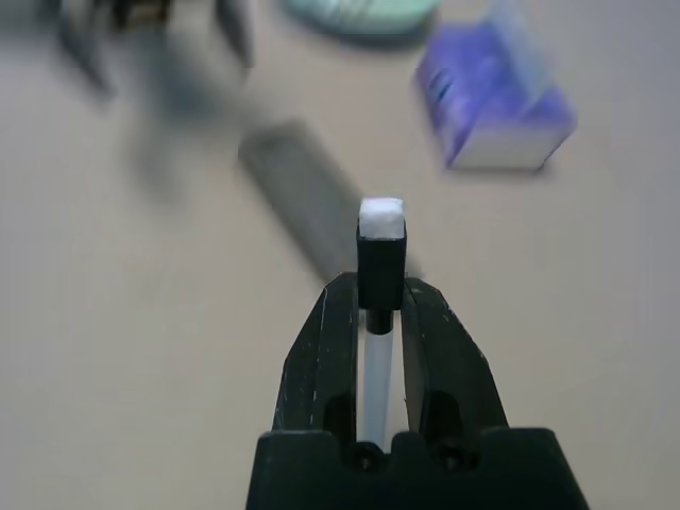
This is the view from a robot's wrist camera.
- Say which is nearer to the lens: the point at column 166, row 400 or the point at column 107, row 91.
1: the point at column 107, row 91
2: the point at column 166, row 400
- 2
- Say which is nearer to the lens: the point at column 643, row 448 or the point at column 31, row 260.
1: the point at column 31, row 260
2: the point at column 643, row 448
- 1
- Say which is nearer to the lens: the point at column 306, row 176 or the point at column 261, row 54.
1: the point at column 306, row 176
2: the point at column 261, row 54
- 1
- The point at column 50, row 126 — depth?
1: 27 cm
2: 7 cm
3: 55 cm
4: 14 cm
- 1
